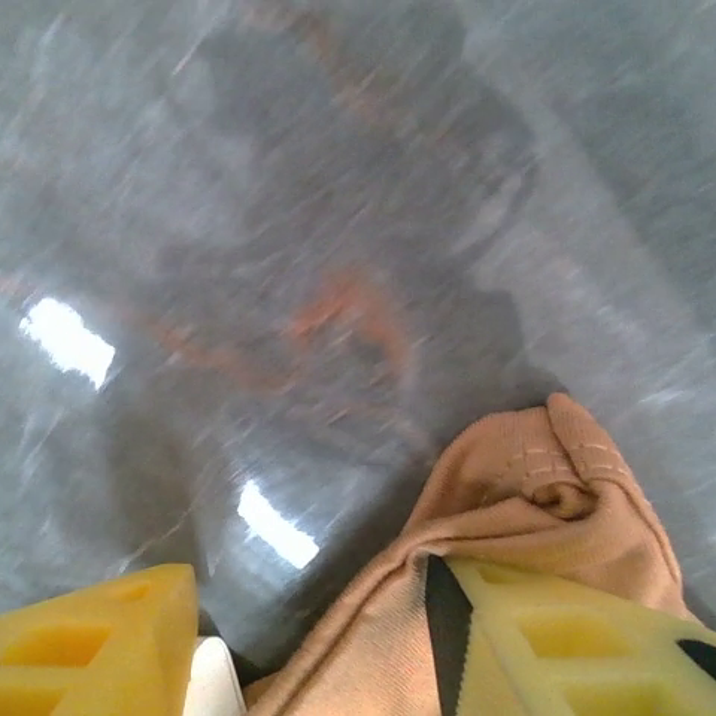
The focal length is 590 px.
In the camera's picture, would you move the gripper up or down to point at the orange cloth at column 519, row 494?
Up in the wrist-cam view.
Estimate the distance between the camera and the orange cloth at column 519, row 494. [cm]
About 8.2 cm from the camera.
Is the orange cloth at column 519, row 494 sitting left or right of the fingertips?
Looks like right.
